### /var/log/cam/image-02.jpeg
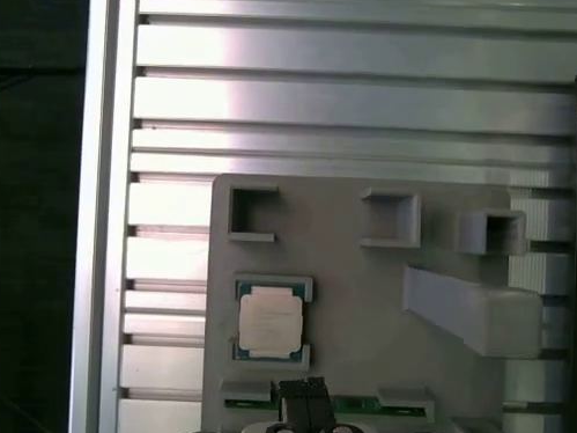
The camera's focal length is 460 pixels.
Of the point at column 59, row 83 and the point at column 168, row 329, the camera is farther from the point at column 59, row 83.
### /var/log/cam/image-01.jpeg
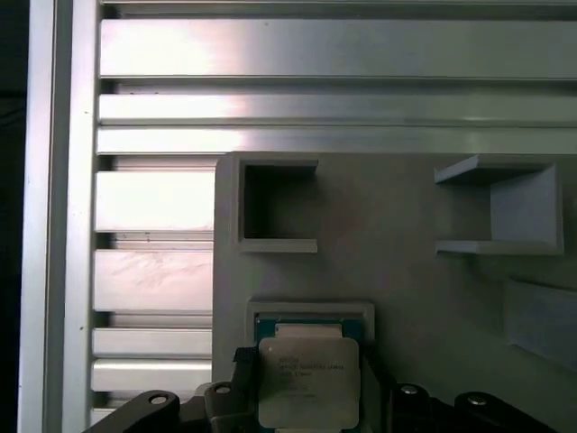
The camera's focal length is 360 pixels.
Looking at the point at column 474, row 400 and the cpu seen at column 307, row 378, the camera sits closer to the point at column 474, row 400.
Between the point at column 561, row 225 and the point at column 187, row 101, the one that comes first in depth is the point at column 561, row 225.
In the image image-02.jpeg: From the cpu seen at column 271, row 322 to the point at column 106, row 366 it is 12.9 cm.
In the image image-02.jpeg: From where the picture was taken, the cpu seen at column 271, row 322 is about 31.5 cm away.
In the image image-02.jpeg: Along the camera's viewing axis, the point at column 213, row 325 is 32.8 cm out.
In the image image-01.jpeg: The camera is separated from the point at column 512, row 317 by 16.8 cm.
